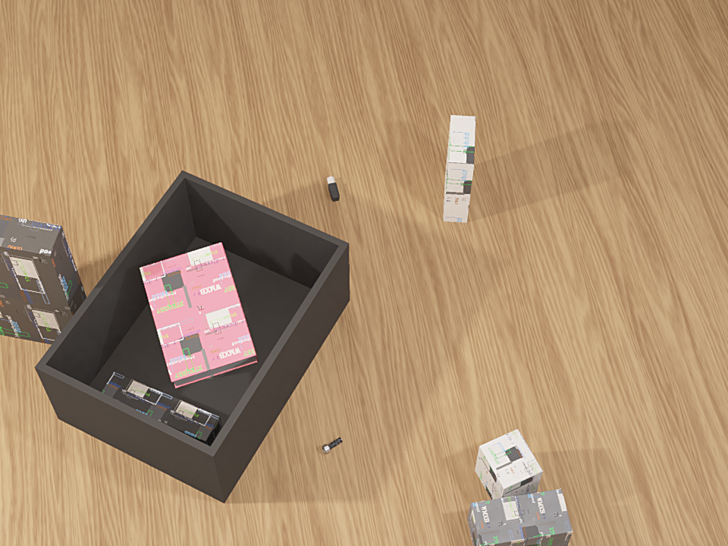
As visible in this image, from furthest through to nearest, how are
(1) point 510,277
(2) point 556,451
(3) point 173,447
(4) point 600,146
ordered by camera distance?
(4) point 600,146 > (1) point 510,277 > (2) point 556,451 > (3) point 173,447

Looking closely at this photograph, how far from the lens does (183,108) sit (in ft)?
7.576

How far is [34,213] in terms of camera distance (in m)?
2.184

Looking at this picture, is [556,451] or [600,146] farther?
[600,146]

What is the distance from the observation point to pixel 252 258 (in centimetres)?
211.6

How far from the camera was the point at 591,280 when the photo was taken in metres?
2.114

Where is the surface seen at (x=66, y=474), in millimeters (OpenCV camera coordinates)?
(-450, 305, 1927)

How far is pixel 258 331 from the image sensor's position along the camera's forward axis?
205.7 cm

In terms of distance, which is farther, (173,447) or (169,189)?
(169,189)

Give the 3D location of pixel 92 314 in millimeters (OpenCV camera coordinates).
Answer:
(-407, 62, 1911)

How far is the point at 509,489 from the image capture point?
183.5 centimetres

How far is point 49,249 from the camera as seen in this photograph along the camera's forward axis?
5.928 ft

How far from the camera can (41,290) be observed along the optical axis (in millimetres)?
1898

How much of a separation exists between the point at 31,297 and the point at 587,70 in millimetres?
1094

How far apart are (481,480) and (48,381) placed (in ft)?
2.154

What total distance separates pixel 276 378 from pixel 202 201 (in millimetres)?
342

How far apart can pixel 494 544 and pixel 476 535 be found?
3.0cm
